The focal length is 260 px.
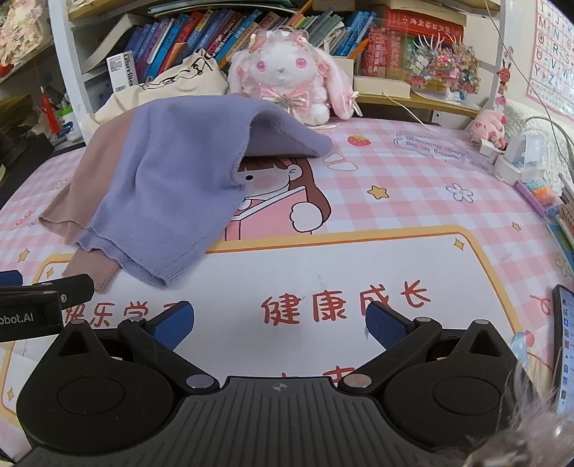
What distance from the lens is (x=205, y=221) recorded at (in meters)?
0.255

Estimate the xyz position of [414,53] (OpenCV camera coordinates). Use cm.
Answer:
(28.6, -38.7, 40.5)

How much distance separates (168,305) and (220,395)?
0.169 meters

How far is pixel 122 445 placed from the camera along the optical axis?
0.032 metres

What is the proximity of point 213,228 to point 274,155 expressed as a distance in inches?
5.42

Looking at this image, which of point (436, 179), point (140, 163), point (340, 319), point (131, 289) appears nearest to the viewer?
point (340, 319)

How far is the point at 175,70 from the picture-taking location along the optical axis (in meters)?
0.437

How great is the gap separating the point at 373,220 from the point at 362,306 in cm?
10.2

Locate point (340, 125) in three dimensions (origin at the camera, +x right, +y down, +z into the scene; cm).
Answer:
(10.9, -19.7, 42.7)

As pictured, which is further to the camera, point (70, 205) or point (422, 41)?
point (422, 41)

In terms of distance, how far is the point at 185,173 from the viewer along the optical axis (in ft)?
0.931

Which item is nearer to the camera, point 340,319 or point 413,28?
point 340,319

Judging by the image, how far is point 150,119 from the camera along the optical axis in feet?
0.894

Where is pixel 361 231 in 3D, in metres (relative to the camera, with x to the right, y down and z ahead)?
(0.080, -0.008, 0.248)

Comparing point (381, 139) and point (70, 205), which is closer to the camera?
point (70, 205)

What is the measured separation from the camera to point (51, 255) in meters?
0.245

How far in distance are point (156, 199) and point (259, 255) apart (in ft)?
0.441

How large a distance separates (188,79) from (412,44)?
46.2 centimetres

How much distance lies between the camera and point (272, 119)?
250 millimetres

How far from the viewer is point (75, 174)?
0.273 meters

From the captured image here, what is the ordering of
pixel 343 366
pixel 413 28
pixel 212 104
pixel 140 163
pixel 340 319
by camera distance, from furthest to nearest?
pixel 413 28, pixel 140 163, pixel 212 104, pixel 340 319, pixel 343 366

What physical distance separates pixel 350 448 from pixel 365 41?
0.535 metres

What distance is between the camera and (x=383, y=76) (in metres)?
0.458
